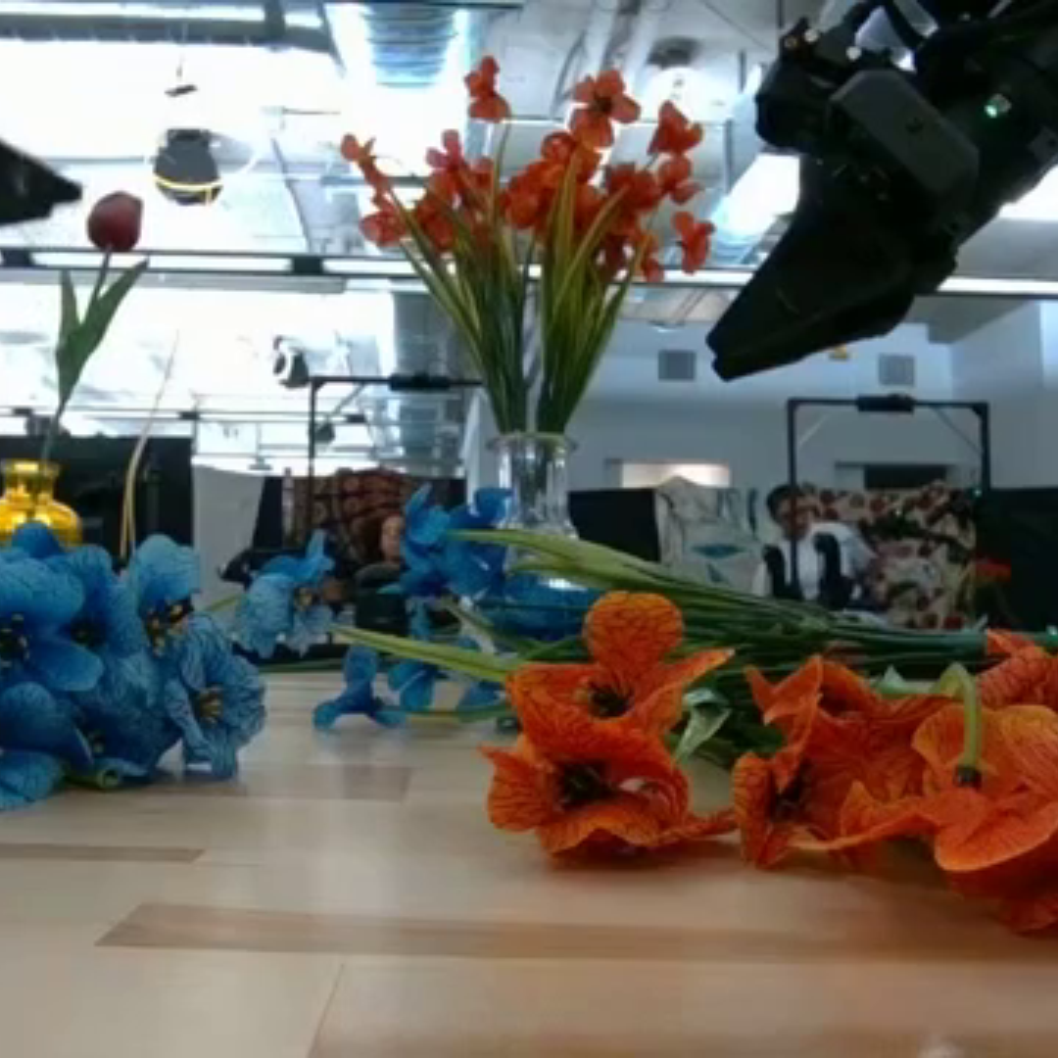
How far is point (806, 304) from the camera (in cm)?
37.6
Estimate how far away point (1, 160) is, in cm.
50.5
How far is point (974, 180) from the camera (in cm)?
31.3
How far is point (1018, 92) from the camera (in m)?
0.366
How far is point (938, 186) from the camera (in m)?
0.314
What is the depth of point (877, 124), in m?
0.321
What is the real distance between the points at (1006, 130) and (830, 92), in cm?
9.3
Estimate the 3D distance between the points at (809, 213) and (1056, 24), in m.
0.115
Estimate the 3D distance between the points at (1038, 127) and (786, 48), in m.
0.101
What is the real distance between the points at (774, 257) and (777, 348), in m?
0.071
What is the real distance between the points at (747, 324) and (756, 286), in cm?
1.5
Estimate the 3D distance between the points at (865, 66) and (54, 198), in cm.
41.3
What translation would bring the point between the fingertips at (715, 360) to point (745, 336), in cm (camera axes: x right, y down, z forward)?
0.2, -0.4, -3.4
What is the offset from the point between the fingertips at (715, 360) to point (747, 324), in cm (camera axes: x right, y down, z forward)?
0.3, -0.8, -3.6
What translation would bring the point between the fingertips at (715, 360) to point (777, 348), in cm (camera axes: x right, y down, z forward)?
3.3, -0.9, 1.8
